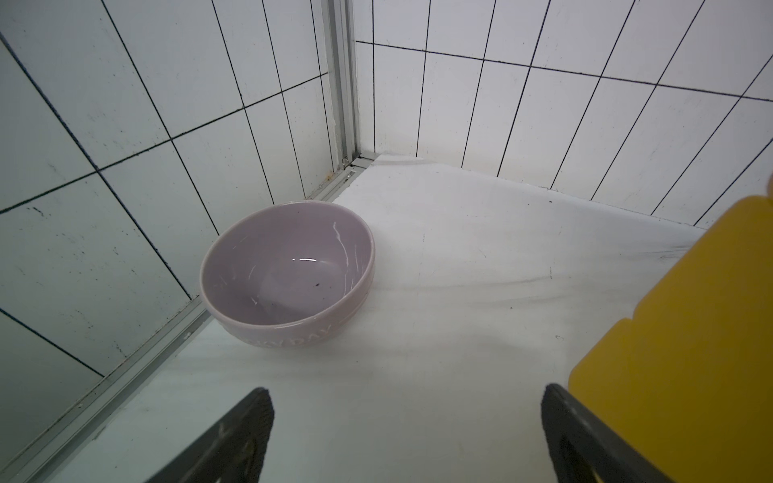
The bowl seen at (286, 279) lies ahead of the gripper tips, along the gripper axis, by 13 centimeters.
In the photo, the bowl seen at (286, 279) is found to the left of the gripper.
